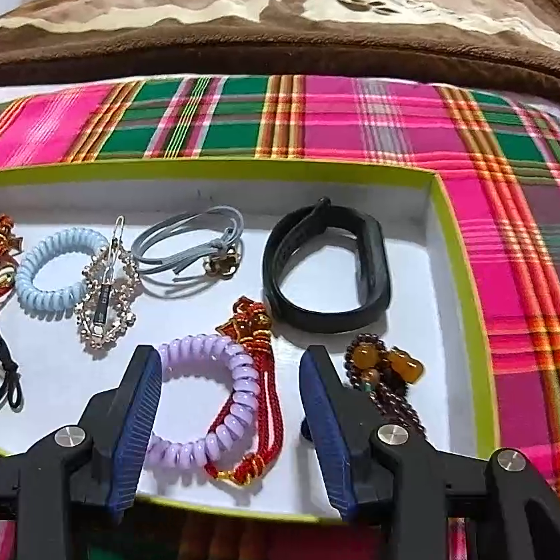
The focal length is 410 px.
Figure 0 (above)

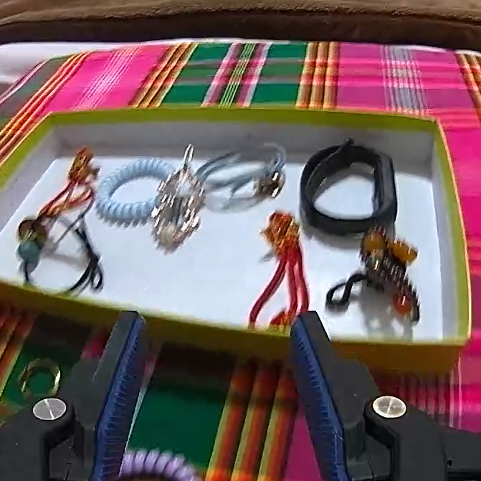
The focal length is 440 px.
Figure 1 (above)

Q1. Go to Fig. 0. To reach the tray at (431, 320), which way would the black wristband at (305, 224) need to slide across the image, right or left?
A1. Right.

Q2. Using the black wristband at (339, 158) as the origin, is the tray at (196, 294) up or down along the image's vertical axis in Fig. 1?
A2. Down.

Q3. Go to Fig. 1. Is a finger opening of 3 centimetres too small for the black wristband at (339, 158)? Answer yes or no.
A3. Yes.

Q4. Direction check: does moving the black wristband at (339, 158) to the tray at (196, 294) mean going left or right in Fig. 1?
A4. Left.

